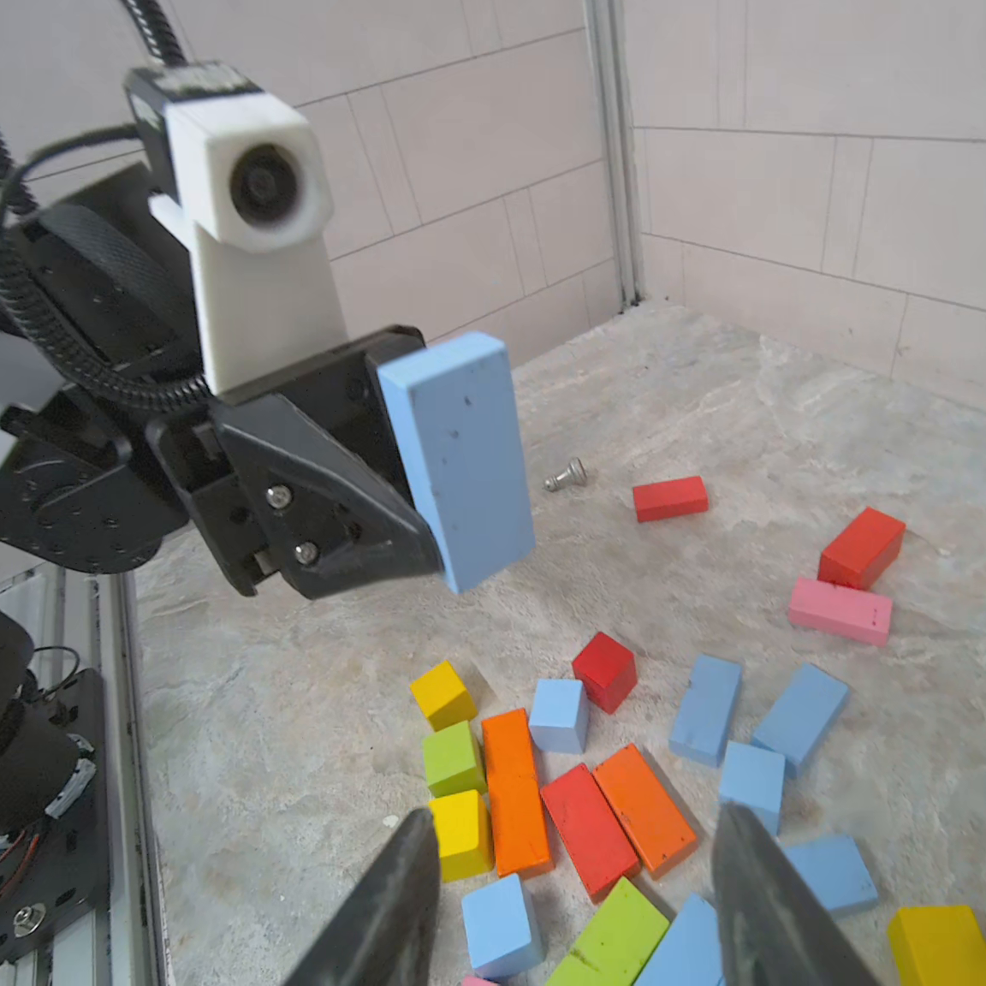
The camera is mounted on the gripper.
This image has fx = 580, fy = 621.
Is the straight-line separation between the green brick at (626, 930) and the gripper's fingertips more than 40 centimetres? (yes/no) No
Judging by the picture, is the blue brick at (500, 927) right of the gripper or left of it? left
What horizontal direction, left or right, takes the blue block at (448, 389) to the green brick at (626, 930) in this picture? right
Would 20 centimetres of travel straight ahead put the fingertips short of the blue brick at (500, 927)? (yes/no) No
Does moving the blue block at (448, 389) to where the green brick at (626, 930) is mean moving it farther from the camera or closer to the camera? farther
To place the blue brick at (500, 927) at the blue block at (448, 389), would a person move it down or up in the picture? up
